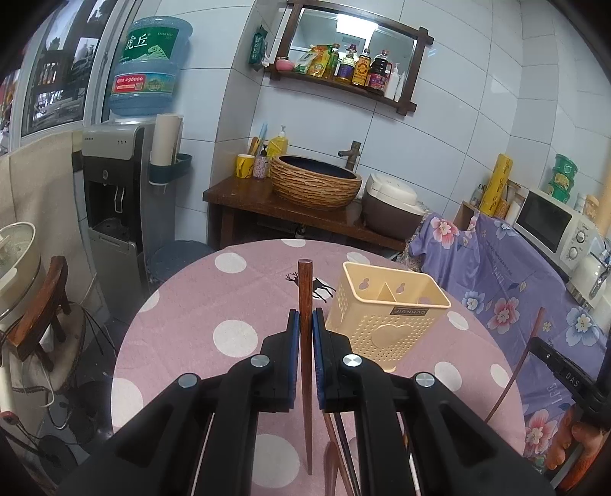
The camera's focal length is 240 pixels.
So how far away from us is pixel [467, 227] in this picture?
1.024 metres or so.

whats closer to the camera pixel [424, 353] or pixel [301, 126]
Pixel [424, 353] is nearer.

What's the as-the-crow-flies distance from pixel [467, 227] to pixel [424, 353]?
Straight line: 0.967 metres.

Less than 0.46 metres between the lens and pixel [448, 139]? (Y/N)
N

